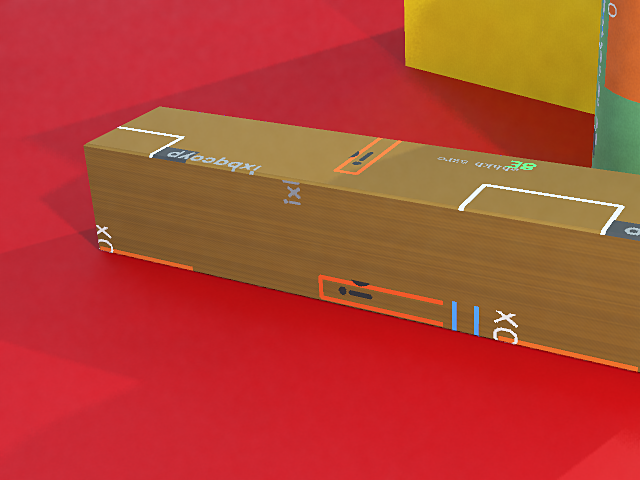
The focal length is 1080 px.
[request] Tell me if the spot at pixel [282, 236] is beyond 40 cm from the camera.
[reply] No
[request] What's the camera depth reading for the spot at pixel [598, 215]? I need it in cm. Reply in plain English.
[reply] Roughly 28.0 cm.
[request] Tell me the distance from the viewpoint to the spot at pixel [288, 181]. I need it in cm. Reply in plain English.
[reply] I'd say 31.5 cm.
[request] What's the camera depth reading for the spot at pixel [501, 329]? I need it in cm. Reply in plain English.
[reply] 29.9 cm, roughly.
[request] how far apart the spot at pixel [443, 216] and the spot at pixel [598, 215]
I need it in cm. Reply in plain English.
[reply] My estimate is 4.1 cm.
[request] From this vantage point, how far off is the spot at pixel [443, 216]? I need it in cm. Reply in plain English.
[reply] About 29.3 cm.
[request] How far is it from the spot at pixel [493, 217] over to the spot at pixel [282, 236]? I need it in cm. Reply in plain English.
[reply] The distance is about 7.0 cm.
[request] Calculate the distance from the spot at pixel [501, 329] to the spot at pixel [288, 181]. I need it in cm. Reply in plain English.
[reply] They're about 7.5 cm apart.
